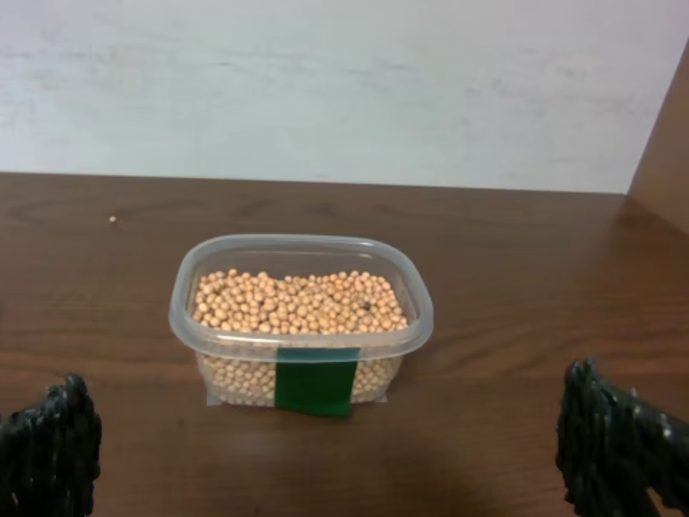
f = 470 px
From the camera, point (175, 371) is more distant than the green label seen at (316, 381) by 1.6 in.
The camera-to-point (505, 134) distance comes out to 24.6 in.
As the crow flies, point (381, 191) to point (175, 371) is 14.9 in.
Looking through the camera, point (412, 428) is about 11.6 in away.
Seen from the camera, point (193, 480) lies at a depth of 9.7 in.
